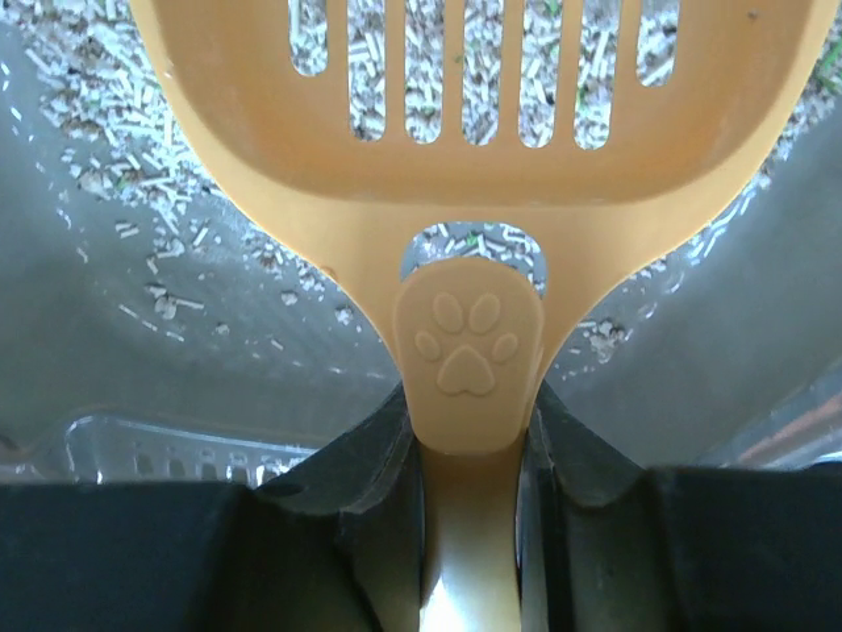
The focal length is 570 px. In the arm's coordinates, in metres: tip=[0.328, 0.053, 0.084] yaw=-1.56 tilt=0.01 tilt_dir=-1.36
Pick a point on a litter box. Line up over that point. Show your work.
Litter box: at (38, 303)
Spot straight below the gripper: (453, 220)
Error right in the image ~ -0.135 m
Error up in the image ~ -0.010 m
Image right, in the arm's axes = (cos(yaw), sin(yaw)) = (cos(-1.56), sin(-1.56)) = (0.011, -1.000)
Image up, in the arm's axes = (-sin(yaw), cos(yaw)) = (1.000, 0.011)
Move = error right * image right + error up * image up = -0.135 * (0.011, -1.000) + (-0.010) * (1.000, 0.011) = (-0.011, 0.135) m
New position = tip + move = (0.328, 0.053) + (-0.011, 0.135) = (0.317, 0.188) m
Distance to move = sqrt((-0.011)**2 + 0.135**2) = 0.135 m
Lined up to begin with (within 0.02 m)? 0.135 >= 0.02, so no
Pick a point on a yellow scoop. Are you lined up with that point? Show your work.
Yellow scoop: at (471, 159)
Spot straight below the gripper: (453, 220)
Error right in the image ~ 0.008 m
Error up in the image ~ 0.070 m
Image right, in the arm's axes = (cos(yaw), sin(yaw)) = (cos(-1.56), sin(-1.56)) = (0.011, -1.000)
Image up, in the arm's axes = (-sin(yaw), cos(yaw)) = (1.000, 0.011)
Move = error right * image right + error up * image up = 0.008 * (0.011, -1.000) + 0.070 * (1.000, 0.011) = (0.070, -0.007) m
New position = tip + move = (0.328, 0.053) + (0.070, -0.007) = (0.398, 0.046) m
Distance to move = sqrt(0.070**2 + (-0.007)**2) = 0.070 m
Lined up (within 0.02 m)? 0.070 >= 0.02, so no
